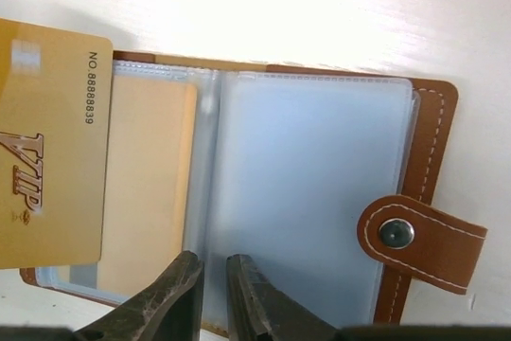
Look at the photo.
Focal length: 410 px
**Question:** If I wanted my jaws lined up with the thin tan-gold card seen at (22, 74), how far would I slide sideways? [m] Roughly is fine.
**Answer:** Left by 0.06 m.

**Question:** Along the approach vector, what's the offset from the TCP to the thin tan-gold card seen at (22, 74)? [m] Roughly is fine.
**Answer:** About 0.04 m.

